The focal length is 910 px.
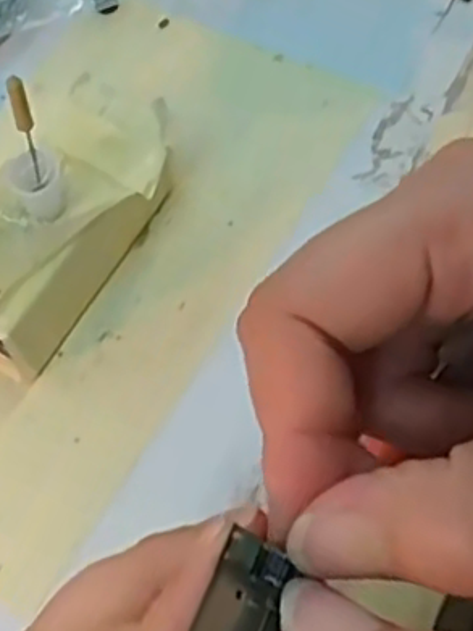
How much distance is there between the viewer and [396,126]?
0.294 metres

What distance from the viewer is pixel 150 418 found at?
25.9 cm

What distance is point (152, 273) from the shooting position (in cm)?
27.7

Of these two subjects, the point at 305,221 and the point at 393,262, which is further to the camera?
the point at 305,221

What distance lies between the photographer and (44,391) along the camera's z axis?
26.4 cm

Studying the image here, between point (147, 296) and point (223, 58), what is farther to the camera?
point (223, 58)

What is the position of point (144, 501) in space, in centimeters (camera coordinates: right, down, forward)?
(-2.4, 4.8, 24.6)

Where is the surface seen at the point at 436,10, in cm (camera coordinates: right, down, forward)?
(7.1, -10.7, 31.3)

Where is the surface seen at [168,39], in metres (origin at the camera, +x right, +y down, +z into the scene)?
(-0.024, -0.098, 0.313)

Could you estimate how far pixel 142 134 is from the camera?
0.843 feet

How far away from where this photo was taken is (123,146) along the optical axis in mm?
256

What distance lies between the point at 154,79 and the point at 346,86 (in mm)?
66

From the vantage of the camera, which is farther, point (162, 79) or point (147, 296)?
point (162, 79)

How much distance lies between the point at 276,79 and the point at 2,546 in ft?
0.562

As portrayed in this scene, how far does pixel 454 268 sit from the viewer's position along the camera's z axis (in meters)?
0.154

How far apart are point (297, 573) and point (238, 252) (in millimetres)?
141

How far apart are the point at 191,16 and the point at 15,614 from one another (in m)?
0.202

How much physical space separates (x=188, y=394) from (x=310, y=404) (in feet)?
0.351

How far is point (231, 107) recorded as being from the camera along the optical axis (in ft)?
0.987

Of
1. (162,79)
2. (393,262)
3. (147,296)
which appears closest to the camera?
(393,262)

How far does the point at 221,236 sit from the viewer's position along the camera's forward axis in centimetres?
28.3

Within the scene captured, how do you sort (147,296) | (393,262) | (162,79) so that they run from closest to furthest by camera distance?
1. (393,262)
2. (147,296)
3. (162,79)

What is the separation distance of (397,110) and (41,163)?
12.3 cm
